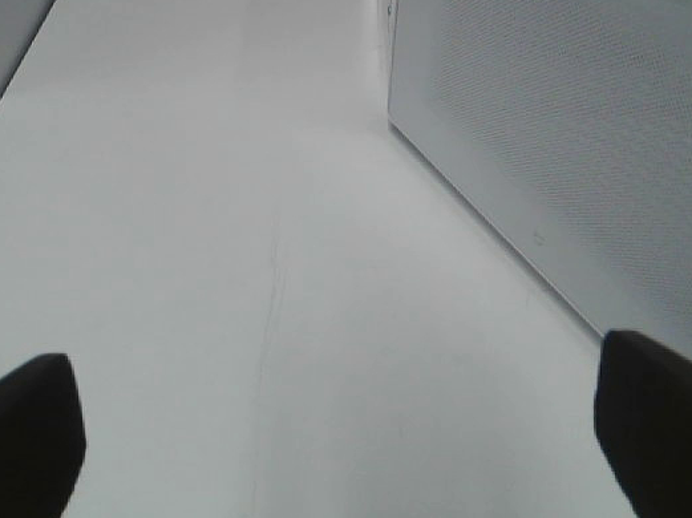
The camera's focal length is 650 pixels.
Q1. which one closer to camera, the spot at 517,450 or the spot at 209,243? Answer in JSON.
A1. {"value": "spot at 517,450"}

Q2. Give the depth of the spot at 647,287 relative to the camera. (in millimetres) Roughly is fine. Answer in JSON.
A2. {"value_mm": 359}

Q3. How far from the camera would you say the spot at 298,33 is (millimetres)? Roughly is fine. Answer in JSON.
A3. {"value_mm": 625}

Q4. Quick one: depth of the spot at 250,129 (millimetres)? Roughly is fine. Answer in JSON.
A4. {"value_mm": 541}

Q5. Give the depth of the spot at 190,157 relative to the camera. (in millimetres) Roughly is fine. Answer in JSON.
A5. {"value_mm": 521}

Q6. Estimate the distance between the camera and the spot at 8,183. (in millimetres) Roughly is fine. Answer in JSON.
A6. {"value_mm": 502}

